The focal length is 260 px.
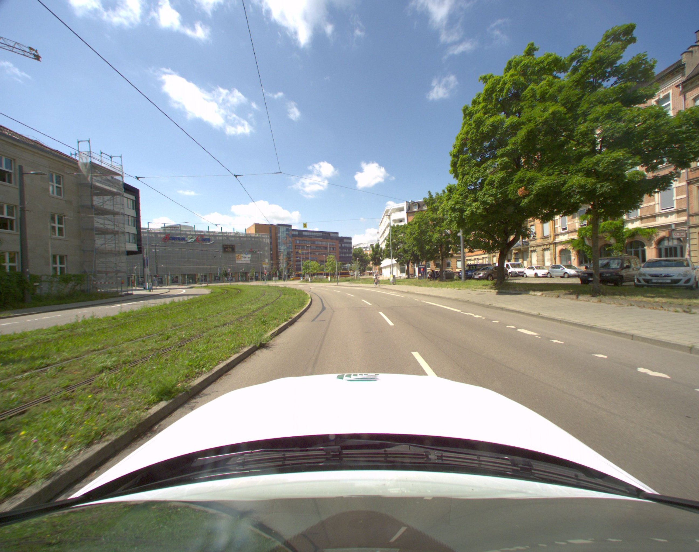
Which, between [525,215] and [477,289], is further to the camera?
[477,289]

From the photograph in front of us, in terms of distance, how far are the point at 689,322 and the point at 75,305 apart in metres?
30.1

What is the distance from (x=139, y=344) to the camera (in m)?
5.70

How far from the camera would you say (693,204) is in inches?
784

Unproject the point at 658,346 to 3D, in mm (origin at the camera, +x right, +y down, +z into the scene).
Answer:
(6254, 1459, 5380)

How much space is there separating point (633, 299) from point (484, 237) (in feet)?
30.4

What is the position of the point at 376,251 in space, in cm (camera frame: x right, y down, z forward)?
(342, -352, 3999)

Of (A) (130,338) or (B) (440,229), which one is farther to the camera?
(B) (440,229)

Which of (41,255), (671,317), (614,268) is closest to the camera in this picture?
(671,317)

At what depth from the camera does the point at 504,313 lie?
10.3 m

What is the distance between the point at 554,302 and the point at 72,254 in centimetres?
3634

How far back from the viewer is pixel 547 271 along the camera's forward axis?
1219 inches

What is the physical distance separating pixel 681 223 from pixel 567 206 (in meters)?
18.6

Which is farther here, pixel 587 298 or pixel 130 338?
pixel 587 298

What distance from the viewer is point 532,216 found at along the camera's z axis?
52.4ft

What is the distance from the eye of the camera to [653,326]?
6316 millimetres

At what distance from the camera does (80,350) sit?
545cm

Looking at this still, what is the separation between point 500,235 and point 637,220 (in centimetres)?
1803

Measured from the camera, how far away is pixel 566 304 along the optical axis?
1012cm

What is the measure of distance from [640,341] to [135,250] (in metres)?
74.6

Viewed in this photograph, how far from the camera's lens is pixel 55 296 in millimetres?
18742

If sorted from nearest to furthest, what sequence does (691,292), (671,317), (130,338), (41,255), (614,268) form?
1. (130,338)
2. (671,317)
3. (691,292)
4. (614,268)
5. (41,255)

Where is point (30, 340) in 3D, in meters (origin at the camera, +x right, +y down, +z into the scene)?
(-8.52, 1.71, 6.88)
